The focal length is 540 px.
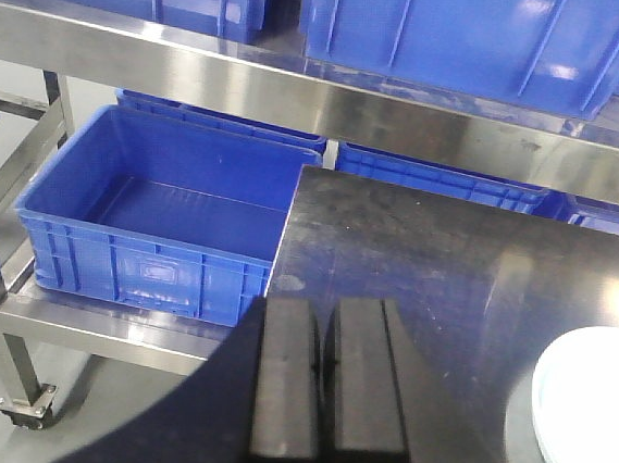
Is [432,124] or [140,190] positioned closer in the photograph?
[432,124]

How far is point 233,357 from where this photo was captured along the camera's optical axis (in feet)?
0.307

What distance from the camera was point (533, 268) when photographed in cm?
50.4

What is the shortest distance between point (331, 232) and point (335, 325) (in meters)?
0.389

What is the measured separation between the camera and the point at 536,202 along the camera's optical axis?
90.0cm

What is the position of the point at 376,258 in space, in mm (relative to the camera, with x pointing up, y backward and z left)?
(-24, -479, -60)

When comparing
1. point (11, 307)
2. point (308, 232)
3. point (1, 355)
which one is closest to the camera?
point (308, 232)

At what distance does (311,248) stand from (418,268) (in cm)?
9.6

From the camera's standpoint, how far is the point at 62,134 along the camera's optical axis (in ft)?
4.799

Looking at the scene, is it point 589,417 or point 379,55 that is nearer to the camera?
point 589,417

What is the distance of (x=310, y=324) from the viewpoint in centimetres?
10.7

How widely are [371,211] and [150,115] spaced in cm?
63.9

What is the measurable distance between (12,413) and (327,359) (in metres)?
1.187

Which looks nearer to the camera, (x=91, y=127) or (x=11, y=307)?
(x=11, y=307)

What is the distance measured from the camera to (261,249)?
1.027 meters

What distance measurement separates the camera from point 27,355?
99.1 centimetres

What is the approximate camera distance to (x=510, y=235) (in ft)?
1.753

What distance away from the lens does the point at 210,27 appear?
0.522 metres

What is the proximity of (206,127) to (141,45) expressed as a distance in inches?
20.62

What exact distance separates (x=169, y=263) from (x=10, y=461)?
2.050 ft

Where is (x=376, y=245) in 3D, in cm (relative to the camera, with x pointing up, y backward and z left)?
(-1.2, -49.2, -6.1)

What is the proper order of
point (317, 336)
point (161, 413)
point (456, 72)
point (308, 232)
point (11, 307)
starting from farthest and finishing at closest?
point (11, 307) > point (456, 72) > point (308, 232) > point (317, 336) > point (161, 413)

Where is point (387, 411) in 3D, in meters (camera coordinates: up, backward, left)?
(-0.027, -0.083, -0.012)
